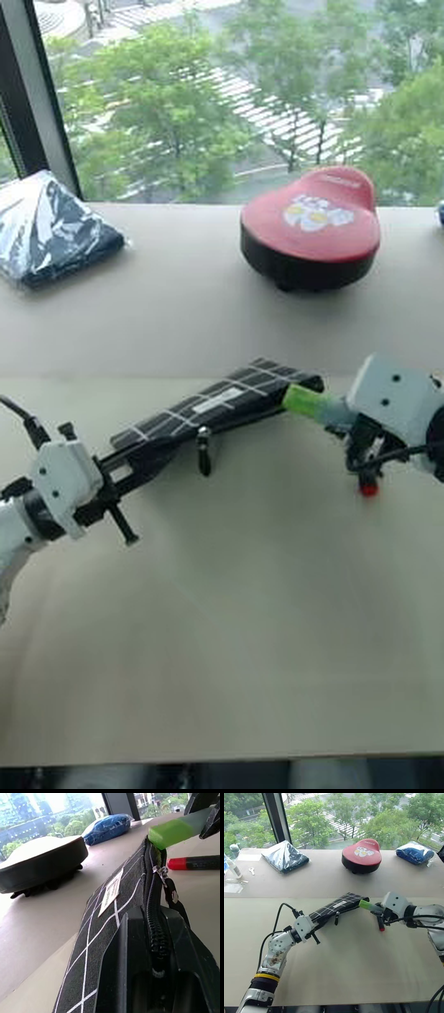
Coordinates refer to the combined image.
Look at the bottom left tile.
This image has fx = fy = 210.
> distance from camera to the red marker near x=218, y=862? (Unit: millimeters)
239 millimeters.
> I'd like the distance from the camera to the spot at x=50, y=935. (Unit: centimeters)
Looks like 26.3 centimeters.
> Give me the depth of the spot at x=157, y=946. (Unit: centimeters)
It's roughly 6.7 centimeters from the lens.
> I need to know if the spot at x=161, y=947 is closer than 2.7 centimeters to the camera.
no
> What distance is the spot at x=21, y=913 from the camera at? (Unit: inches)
Roughly 14.4 inches.
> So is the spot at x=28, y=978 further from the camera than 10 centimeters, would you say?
yes
